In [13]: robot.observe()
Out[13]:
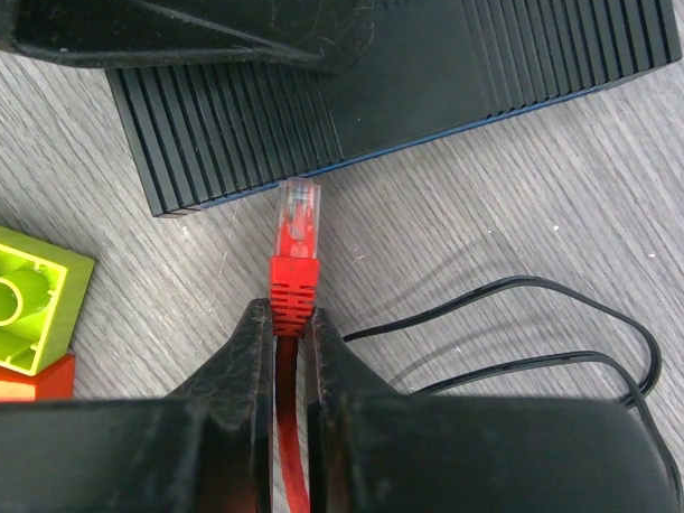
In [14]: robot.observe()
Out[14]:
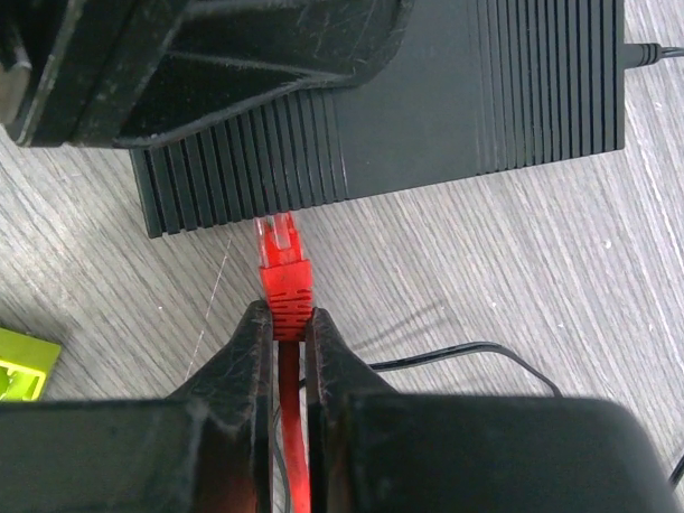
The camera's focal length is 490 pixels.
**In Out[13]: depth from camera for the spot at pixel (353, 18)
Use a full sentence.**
Measured from the camera, the spot at pixel (353, 18) is 0.104m away.

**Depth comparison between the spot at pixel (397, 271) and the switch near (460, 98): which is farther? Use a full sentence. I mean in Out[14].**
Ranking the spot at pixel (397, 271) and the switch near (460, 98) by depth, the farther comes out as the spot at pixel (397, 271).

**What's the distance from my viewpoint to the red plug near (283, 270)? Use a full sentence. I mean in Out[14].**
The red plug near (283, 270) sits 0.133m from the camera.

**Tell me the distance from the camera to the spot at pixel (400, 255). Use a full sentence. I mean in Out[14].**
The distance between the lens and the spot at pixel (400, 255) is 0.162m.

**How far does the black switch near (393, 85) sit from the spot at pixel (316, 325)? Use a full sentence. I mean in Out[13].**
The black switch near (393, 85) lies at a distance from the spot at pixel (316, 325) of about 0.062m.

